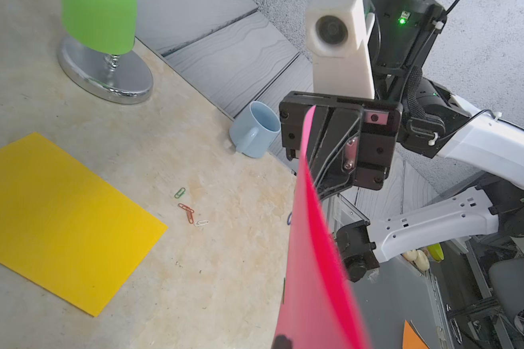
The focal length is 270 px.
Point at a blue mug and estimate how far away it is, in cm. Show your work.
Location: (254, 130)
Edge pixels: (238, 151), (269, 108)
Size in the image = √((269 − 238)² + (151 − 108)²) = 53 px
Real size ≈ 12.5 cm
Depth = focal length × real size ÷ size in the image = 270 × 12.5 ÷ 53 = 63.7 cm
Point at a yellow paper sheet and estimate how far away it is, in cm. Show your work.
Location: (23, 202)
Edge pixels: (1, 263), (65, 152)
Size in the image = √((65 − 1)² + (263 − 152)²) = 128 px
Real size ≈ 15.0 cm
Depth = focal length × real size ÷ size in the image = 270 × 15.0 ÷ 128 = 31.6 cm
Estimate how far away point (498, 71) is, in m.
0.580
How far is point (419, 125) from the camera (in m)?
0.279
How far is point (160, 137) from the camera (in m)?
0.494
